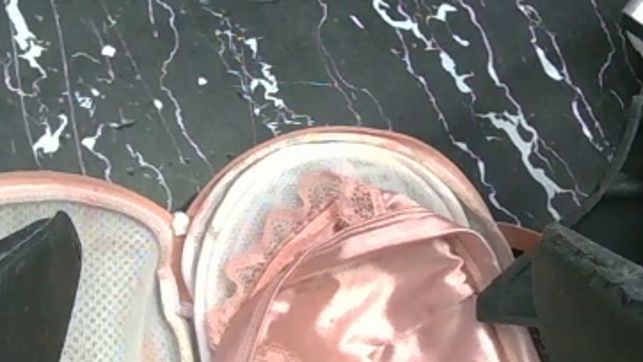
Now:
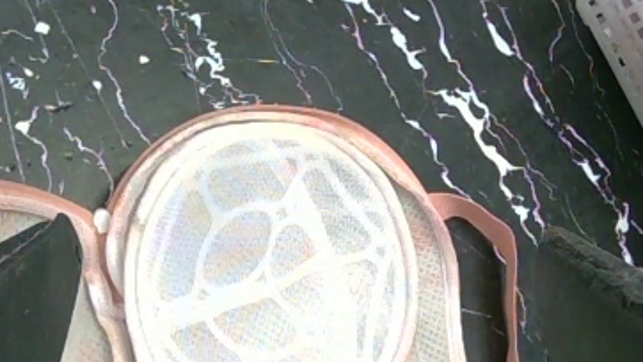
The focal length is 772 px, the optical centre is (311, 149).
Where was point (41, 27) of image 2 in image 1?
[108, 50]
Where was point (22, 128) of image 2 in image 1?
[88, 144]
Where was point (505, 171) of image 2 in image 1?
[553, 193]
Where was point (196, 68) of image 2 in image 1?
[251, 89]
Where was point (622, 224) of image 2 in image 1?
out of view
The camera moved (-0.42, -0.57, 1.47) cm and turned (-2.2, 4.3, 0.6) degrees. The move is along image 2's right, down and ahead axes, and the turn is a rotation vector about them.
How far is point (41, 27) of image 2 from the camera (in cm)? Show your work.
In image 1: (108, 50)
Lens distortion: small
Corrected for the turn = (108, 50) rotated by (2.2, -4.3, -0.6) degrees = (42, 20)
Shift in y = 20 - 27 = -7 px, too small to triangulate
Depth by eye ≈ 35.5 cm
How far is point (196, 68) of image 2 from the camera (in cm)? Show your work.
In image 1: (251, 89)
Lens distortion: small
Corrected for the turn = (251, 89) rotated by (2.2, -4.3, -0.6) degrees = (191, 59)
Shift in y = 59 - 68 = -9 px, too small to triangulate
Depth by eye ≈ 38.3 cm
